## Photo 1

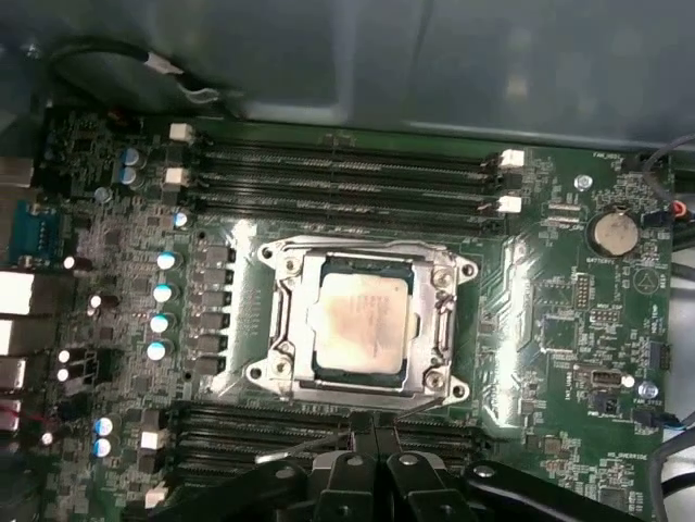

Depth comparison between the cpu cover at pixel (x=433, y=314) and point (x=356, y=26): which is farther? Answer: I think the cpu cover at pixel (x=433, y=314).
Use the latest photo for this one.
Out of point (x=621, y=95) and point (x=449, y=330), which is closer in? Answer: I'd say point (x=621, y=95).
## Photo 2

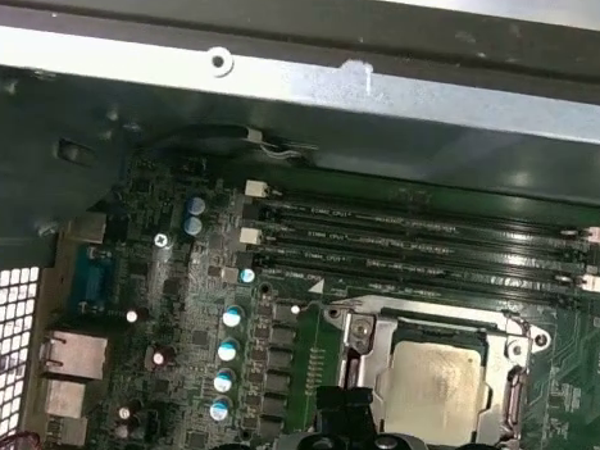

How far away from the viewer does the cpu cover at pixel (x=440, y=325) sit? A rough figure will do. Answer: The camera is 23 cm from the cpu cover at pixel (x=440, y=325).
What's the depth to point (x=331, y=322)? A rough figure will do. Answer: Depth: 23 cm.
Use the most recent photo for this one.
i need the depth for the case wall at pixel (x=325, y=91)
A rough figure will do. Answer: Around 8 cm.
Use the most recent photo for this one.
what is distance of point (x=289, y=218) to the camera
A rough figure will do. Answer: About 23 cm from the camera.
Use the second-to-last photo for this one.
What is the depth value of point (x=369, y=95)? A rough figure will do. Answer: Looks like 18 cm.
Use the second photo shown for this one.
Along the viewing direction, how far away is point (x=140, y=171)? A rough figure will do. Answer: Roughly 23 cm from the viewpoint.
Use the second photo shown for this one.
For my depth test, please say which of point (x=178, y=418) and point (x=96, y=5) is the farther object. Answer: My answer is point (x=178, y=418).
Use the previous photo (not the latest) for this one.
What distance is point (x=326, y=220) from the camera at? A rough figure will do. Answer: It's roughly 20 cm from the lens.
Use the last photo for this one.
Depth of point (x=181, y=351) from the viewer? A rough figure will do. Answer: Its depth is about 23 cm.
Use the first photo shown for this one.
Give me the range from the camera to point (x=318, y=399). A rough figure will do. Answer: 20 cm.
